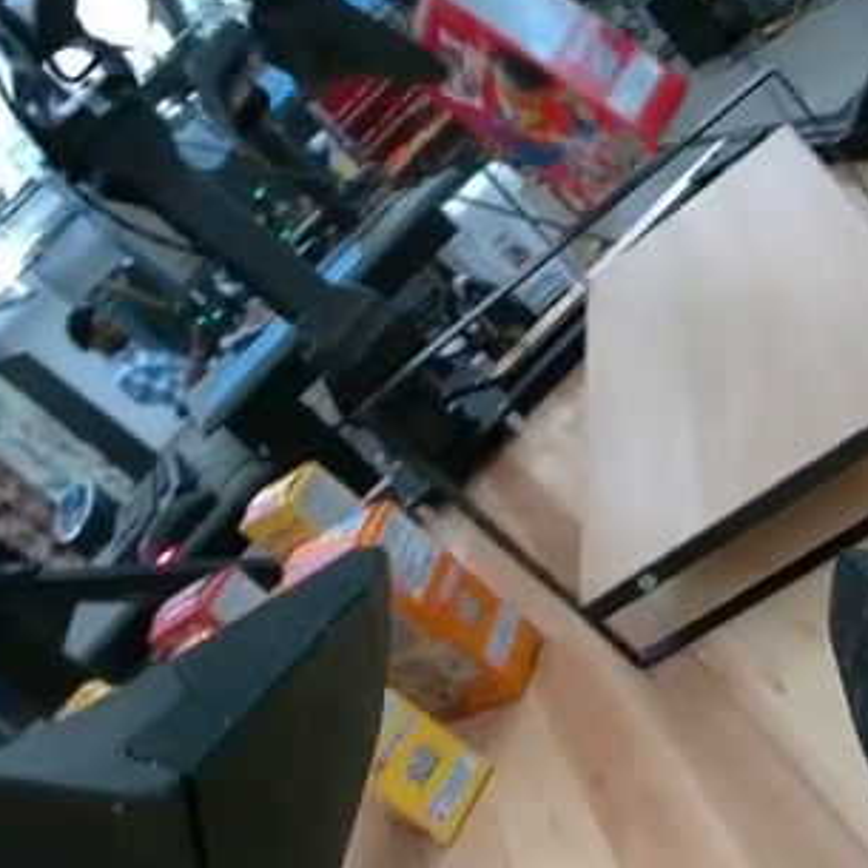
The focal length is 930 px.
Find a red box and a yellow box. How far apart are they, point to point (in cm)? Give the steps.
Red box: pixel (567, 98), depth: about 42.7 cm
Yellow box: pixel (428, 766), depth: about 43.8 cm
Offset across the image: about 32.1 cm
Depth offset = 43.8 - 42.7 = 1.1 cm
Distance = sqrt(offset across the image^2 + depth offset^2) = sqrt(32.1^2 + 1.1^2) = 32.1 cm
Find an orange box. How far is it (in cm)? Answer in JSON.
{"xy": [468, 641], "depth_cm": 47.7}
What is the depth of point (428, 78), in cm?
46.5
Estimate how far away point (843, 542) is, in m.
0.397
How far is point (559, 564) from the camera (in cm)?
56.6
